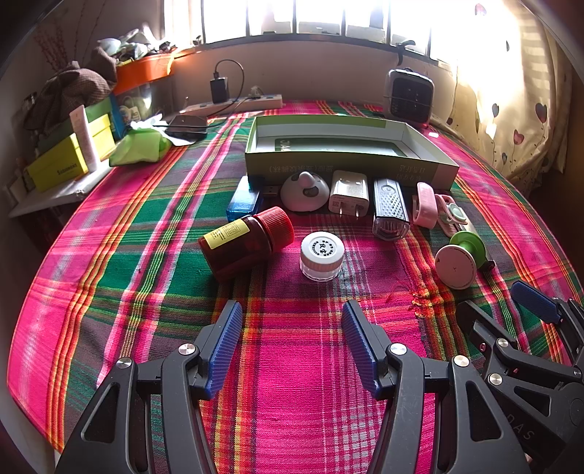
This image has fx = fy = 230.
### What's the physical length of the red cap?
around 26mm

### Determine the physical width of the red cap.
around 16mm

